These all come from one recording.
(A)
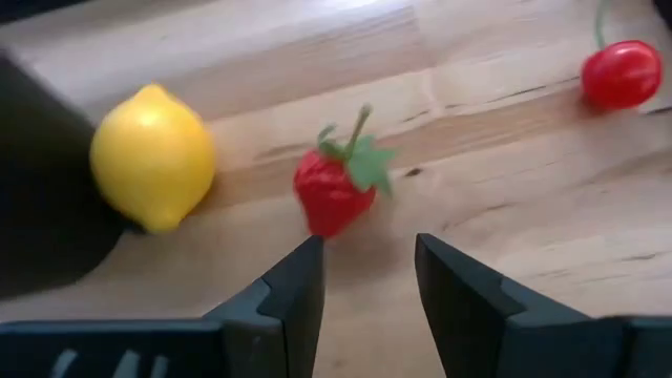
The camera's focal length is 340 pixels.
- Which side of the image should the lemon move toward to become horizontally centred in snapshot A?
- right
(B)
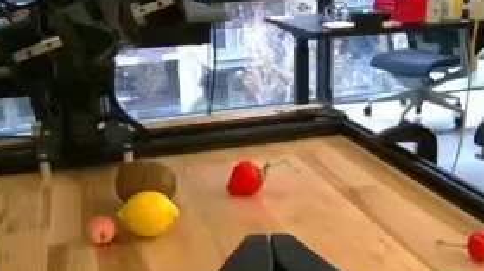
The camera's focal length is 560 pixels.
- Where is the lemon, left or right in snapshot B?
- left
